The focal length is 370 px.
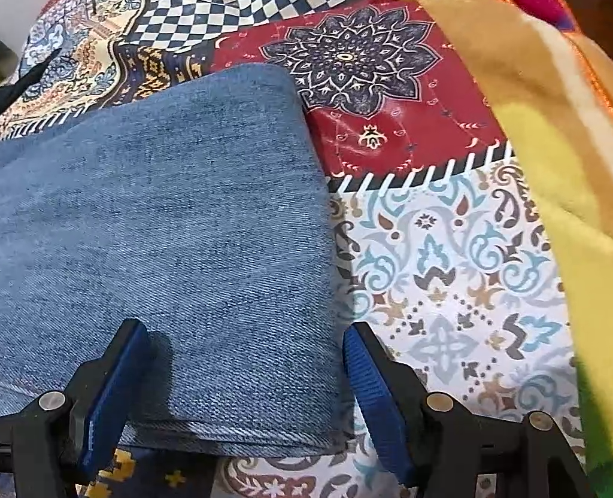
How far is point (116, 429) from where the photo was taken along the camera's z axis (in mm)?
74

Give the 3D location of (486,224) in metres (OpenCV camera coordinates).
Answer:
(0.073, -0.009, 0.137)

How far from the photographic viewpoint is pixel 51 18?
1.577 feet

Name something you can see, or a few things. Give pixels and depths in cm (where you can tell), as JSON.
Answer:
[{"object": "jeans", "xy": [135, 230], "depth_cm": 14.0}, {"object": "orange-yellow fleece blanket", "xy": [583, 201]}, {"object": "patchwork bedspread", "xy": [404, 91], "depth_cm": 18.9}]

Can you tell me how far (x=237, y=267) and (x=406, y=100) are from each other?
0.435 feet

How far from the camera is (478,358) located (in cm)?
11.4

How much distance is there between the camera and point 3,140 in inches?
8.31

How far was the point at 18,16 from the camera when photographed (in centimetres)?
99.1

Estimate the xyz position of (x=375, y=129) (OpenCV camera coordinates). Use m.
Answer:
(0.037, -0.061, 0.183)

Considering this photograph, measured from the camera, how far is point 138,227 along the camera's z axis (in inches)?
5.55

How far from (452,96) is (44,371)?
0.739ft

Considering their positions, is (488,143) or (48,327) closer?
(48,327)

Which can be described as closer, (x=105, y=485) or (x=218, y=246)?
(x=105, y=485)

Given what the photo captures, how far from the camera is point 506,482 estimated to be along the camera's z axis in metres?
0.06

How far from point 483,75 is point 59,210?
232mm

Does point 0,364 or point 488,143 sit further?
point 488,143

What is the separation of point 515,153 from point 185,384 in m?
0.16

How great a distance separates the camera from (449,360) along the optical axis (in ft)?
0.38
